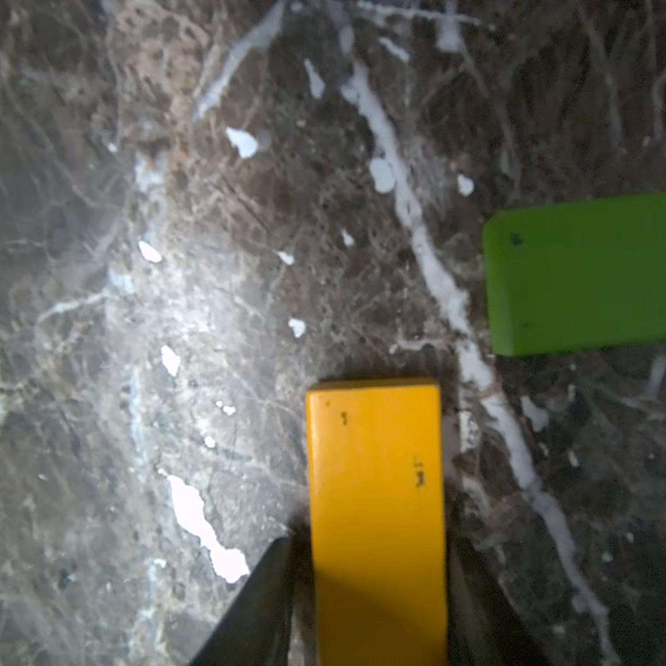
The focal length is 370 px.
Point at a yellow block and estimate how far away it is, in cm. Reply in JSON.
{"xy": [373, 422], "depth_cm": 8.1}
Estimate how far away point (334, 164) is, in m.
0.09
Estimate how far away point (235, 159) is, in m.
0.09
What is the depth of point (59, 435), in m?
0.10
